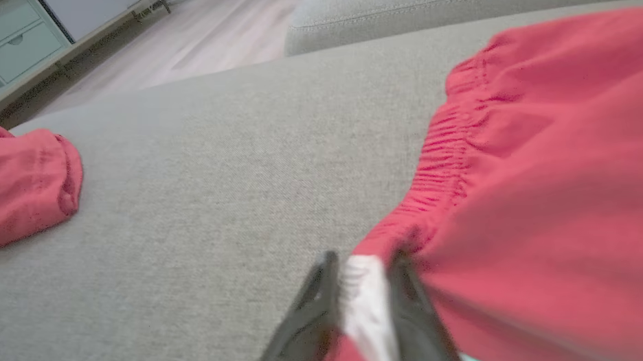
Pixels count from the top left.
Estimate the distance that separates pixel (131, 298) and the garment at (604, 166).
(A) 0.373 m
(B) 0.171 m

B

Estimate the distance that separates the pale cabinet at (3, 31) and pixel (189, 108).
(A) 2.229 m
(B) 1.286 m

A

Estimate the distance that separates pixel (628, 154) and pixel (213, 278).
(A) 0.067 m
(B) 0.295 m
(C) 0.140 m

C

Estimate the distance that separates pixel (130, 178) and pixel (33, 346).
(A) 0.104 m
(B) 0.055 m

A

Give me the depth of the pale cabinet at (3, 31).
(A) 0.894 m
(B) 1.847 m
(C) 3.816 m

B

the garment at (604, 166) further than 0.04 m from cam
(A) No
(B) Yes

B

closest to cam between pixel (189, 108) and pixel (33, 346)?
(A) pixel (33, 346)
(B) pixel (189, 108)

A

